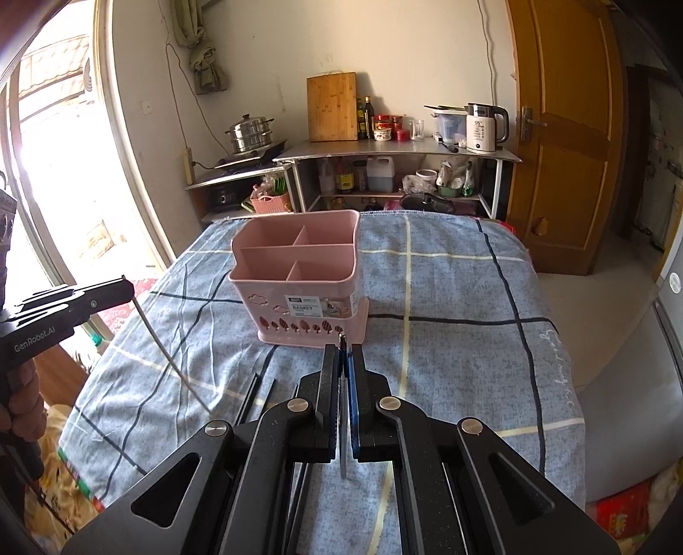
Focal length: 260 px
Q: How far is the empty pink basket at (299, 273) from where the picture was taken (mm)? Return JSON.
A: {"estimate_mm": 307}
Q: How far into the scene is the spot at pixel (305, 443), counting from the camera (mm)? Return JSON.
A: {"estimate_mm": 66}
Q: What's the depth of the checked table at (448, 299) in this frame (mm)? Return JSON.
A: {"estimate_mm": 355}
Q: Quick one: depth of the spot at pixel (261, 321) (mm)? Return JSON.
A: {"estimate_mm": 329}
